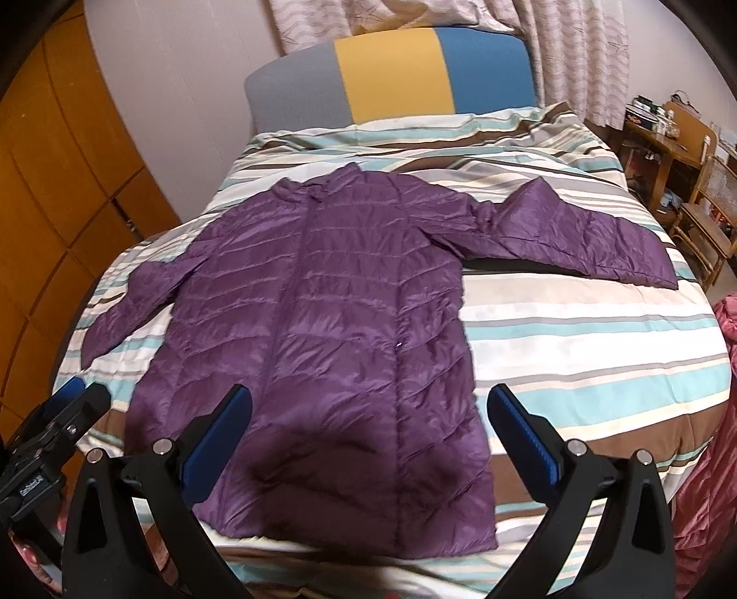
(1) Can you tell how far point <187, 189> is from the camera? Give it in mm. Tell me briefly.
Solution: Somewhere near 1512 mm.
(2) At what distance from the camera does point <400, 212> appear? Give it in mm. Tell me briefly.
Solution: That's 450 mm.
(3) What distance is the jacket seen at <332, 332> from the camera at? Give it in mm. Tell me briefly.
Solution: The depth is 322 mm.
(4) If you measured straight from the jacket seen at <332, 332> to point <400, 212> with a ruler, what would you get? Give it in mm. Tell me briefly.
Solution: My estimate is 244 mm.
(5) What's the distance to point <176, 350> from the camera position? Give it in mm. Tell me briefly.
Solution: Depth: 331 mm.
